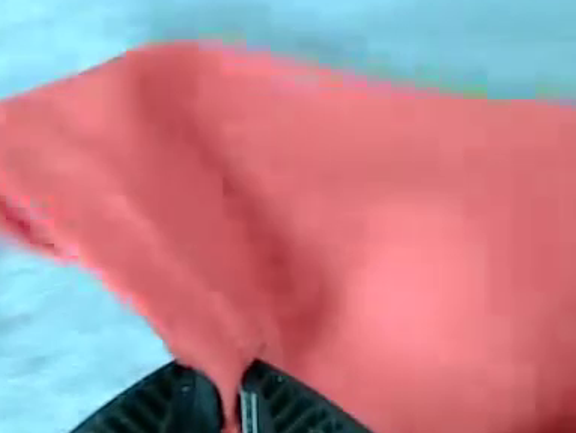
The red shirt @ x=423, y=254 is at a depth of eighteen centimetres.
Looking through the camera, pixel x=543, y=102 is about eighteen centimetres away.
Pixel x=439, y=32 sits nineteen centimetres from the camera.
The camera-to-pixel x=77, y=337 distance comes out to nineteen centimetres.
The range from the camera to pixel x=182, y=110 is seventeen centimetres.
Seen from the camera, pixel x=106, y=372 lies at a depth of twenty centimetres.
